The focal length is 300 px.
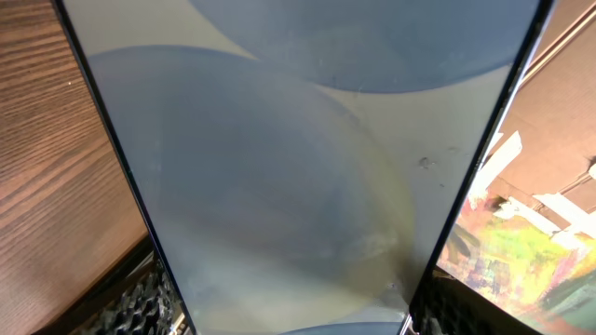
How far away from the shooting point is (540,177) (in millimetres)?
856

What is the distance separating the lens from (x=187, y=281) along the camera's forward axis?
84mm

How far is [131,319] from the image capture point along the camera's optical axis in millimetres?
69

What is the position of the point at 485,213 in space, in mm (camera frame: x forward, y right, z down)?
(994, 619, 151)

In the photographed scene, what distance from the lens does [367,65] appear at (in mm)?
53

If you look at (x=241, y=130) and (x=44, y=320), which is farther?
(x=44, y=320)

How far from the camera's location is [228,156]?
0.208 feet

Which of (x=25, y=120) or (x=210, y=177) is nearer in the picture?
(x=210, y=177)

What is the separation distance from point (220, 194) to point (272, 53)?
0.03 meters

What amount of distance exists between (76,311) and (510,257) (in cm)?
130.0

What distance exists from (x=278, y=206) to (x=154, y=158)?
0.095 ft

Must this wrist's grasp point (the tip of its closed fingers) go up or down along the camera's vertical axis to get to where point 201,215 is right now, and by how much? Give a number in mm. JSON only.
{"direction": "up", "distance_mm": 22}

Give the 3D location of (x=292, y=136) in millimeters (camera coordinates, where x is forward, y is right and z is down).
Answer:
(61, -1, -6)

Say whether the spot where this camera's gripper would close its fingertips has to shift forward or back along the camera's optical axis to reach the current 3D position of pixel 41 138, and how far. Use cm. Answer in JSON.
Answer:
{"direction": "forward", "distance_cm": 6.3}

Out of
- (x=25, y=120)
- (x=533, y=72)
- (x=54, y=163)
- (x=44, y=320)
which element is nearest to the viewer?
(x=25, y=120)

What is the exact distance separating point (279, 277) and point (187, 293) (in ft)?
0.09

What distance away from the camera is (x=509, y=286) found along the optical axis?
1.12 meters

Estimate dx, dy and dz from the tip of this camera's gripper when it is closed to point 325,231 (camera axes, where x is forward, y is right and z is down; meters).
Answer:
(-0.021, 0.008, -0.018)

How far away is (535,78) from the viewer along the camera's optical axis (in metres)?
0.73

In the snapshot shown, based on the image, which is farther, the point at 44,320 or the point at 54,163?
the point at 44,320

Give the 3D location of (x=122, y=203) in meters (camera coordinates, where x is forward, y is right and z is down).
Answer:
(0.271, -0.159, 0.032)

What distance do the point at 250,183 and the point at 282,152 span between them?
1.1 cm

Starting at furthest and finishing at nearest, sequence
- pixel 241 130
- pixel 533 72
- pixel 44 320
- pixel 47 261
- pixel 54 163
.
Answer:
1. pixel 533 72
2. pixel 44 320
3. pixel 47 261
4. pixel 54 163
5. pixel 241 130

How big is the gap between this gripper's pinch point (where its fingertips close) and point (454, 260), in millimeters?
1266

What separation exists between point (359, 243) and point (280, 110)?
1.58 inches

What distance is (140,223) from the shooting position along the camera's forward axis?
332mm

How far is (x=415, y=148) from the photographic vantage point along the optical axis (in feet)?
0.20
